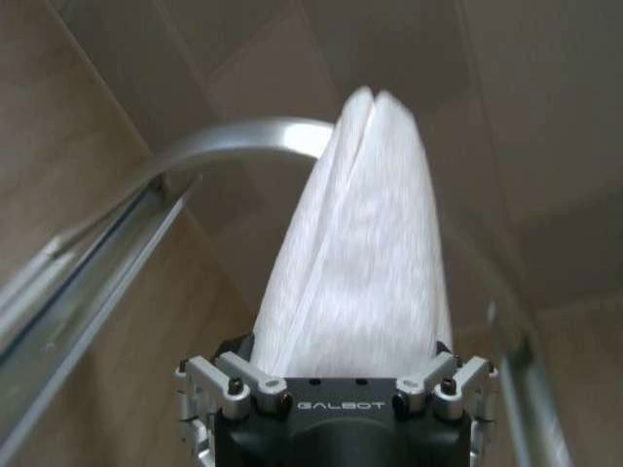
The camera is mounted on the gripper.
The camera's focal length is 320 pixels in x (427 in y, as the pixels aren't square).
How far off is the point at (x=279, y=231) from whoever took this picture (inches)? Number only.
38.7
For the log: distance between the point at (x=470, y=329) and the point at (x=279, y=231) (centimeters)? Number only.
65.2
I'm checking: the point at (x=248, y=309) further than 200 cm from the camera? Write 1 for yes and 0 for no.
0
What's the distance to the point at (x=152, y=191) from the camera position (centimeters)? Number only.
52.2
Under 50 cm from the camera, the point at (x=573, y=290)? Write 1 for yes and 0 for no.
0
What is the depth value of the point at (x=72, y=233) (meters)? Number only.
0.659
